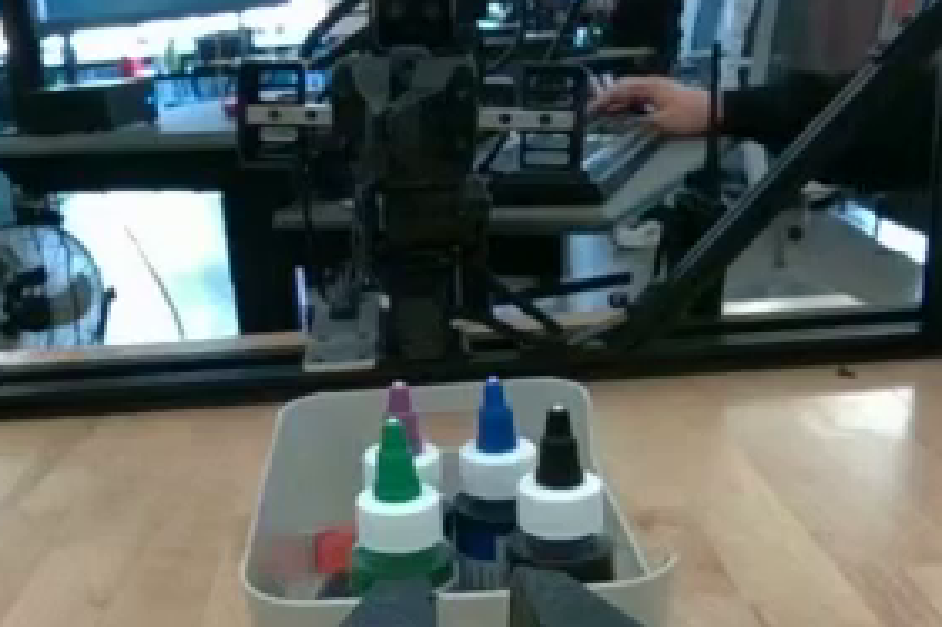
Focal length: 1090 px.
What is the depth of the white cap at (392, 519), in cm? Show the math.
Actual size ~ 2.7 cm
Opposite edges: (357, 519), (440, 519)
Size in pixels = 440 - 357 = 83 px
Depth = focal length * actual size / size in pixels = 1090 * 2.7 / 83 = 35.5 cm
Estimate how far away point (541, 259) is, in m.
1.009
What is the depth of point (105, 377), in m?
0.783
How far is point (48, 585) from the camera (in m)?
0.525
